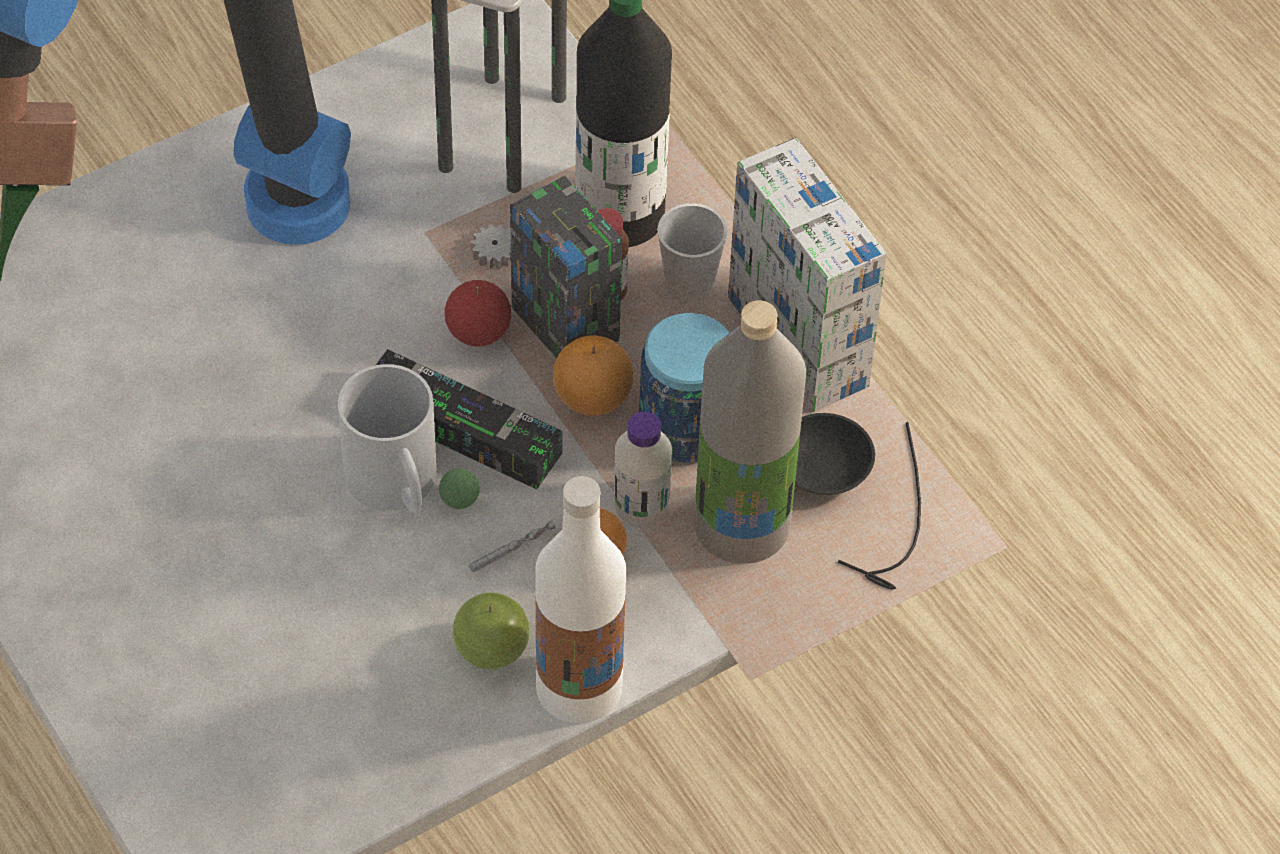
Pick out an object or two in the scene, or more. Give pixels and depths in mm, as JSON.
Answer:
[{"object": "ball", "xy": [459, 488], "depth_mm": 2987}]

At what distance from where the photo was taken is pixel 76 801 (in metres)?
3.574

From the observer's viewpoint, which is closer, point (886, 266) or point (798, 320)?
point (798, 320)

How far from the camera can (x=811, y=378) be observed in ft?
10.022

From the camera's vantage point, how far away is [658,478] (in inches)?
116.26

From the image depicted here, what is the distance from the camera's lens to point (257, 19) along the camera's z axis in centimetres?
292.1

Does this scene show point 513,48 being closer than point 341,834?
No

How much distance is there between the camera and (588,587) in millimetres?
2724

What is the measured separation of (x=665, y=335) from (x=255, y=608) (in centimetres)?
44.2

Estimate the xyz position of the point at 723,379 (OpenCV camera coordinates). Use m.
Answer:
(0.071, -0.040, 2.797)

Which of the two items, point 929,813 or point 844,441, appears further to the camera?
point 929,813

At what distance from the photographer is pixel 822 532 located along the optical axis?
3.008m

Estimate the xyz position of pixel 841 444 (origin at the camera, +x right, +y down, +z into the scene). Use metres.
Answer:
(0.187, 0.016, 3.060)

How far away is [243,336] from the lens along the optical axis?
312.6 cm

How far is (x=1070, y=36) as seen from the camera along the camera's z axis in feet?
13.992

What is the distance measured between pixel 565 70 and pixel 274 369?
0.438 meters

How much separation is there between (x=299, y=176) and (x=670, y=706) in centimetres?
85.2

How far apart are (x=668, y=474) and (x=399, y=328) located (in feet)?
1.099
